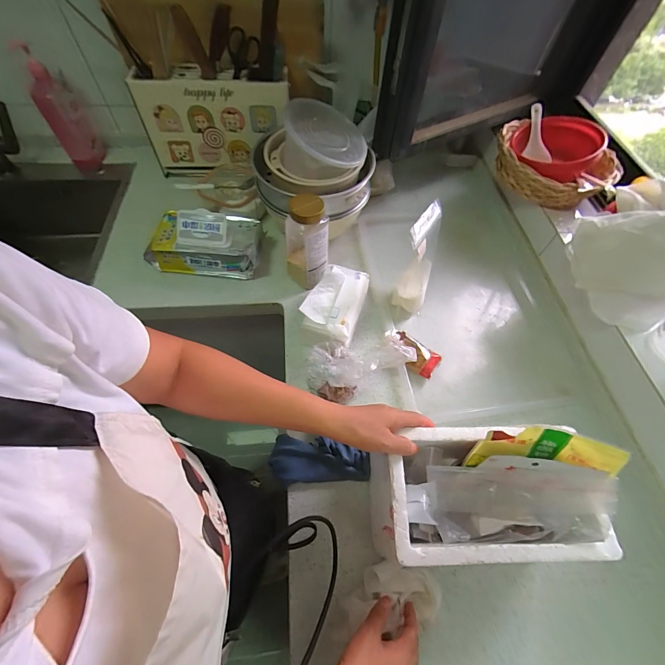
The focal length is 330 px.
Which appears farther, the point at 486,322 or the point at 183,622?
the point at 486,322

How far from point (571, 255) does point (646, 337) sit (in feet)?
0.62

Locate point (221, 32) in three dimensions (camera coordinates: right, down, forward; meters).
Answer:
(-0.225, -0.609, 0.667)

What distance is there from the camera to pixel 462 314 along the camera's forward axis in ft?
2.37

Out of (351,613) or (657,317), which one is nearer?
(351,613)

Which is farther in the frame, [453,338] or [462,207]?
[462,207]

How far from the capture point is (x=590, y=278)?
57.4cm

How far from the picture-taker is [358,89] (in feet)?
2.70

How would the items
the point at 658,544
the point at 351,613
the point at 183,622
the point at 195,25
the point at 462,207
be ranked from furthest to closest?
the point at 462,207, the point at 195,25, the point at 658,544, the point at 351,613, the point at 183,622

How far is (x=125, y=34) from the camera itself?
26.74 inches

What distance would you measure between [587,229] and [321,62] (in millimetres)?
726

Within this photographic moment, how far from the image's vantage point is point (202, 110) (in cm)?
75.1

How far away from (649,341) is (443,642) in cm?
58.6

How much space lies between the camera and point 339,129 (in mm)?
690

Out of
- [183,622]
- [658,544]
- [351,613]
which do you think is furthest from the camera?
[658,544]

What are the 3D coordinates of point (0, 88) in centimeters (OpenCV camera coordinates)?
(-78.6, -57.7, 77.8)

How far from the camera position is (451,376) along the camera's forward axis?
64.7 centimetres

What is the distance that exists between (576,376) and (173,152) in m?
1.08

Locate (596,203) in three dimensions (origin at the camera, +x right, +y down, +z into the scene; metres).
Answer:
(0.598, -0.293, 0.744)

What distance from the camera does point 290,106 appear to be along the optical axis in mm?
638

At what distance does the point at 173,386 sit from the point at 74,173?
92.6 cm

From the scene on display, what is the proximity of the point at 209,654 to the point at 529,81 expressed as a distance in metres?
1.27

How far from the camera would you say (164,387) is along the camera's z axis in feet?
1.12
